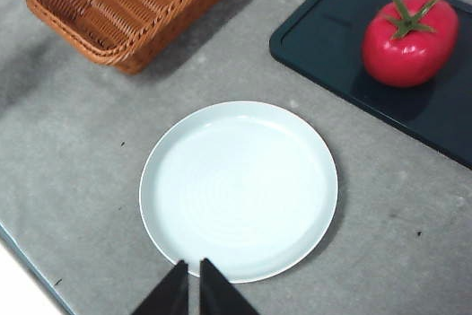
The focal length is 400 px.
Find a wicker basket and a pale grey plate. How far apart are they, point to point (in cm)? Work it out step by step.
Wicker basket: pixel (131, 6), depth ≈ 52.9 cm
Pale grey plate: pixel (238, 191), depth ≈ 39.0 cm
Offset across the image ≈ 26.6 cm
Depth offset = 52.9 − 39.0 = 13.9 cm
Total distance = √(offset across the image² + depth offset²) = √(26.6² + 13.9²) = 30.0 cm
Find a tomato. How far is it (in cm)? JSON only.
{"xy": [409, 40], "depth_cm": 35.1}
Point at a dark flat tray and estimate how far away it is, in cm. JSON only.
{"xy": [345, 43], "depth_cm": 43.6}
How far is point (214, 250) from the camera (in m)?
0.369
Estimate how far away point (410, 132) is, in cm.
37.6
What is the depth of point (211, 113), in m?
0.424
